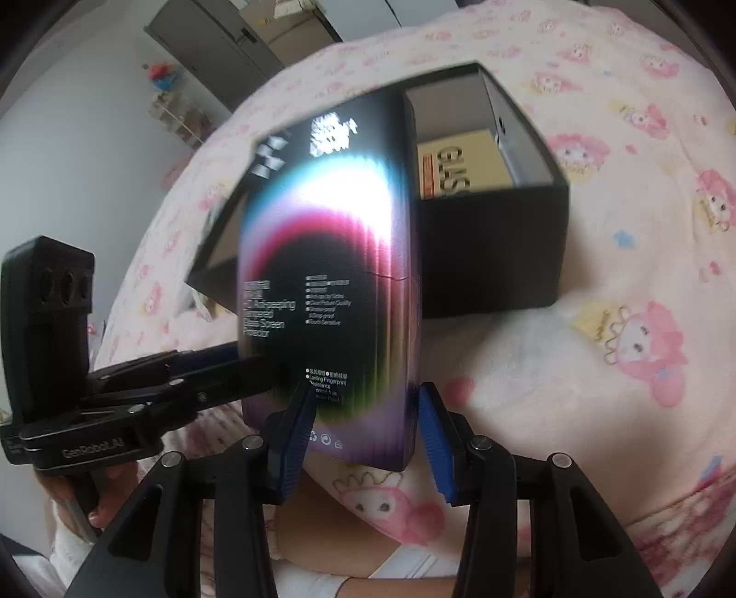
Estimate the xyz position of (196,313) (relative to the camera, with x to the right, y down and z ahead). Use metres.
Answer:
(-0.258, -0.002, 0.381)

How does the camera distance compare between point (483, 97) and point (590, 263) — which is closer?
point (590, 263)

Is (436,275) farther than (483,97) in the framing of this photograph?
No

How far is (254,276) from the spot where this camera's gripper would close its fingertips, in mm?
84

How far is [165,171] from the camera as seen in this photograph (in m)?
1.661

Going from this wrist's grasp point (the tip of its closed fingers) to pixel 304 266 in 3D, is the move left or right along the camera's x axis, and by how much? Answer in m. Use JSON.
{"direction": "left", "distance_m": 0.029}

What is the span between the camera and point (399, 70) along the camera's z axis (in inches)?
17.01

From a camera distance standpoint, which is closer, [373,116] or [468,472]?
[468,472]

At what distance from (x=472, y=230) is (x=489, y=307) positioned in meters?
0.068

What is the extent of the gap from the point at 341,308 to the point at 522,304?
122mm

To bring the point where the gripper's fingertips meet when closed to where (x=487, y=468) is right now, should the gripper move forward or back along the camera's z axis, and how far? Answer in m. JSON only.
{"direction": "back", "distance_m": 0.065}

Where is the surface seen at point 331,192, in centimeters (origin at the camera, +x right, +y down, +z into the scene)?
(-1.5, -5.5, 12.0)

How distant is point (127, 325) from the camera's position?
0.551 m

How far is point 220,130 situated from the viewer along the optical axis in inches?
37.03

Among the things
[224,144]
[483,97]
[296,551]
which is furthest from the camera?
[224,144]

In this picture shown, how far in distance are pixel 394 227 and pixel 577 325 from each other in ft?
0.433

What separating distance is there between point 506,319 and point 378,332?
0.106 metres

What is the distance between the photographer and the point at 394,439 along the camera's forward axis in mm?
112

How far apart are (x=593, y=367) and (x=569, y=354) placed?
0.018m

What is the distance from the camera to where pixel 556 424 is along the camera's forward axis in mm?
122

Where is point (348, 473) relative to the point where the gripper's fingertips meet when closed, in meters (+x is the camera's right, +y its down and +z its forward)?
(-0.012, 0.070, 0.040)

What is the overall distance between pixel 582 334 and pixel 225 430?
258 millimetres

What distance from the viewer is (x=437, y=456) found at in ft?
0.266

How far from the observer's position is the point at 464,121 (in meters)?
0.258

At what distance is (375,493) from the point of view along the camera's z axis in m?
0.155

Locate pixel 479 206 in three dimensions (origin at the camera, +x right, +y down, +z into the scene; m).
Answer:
(0.052, -0.049, 0.116)

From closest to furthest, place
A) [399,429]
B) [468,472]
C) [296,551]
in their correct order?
1. [468,472]
2. [399,429]
3. [296,551]
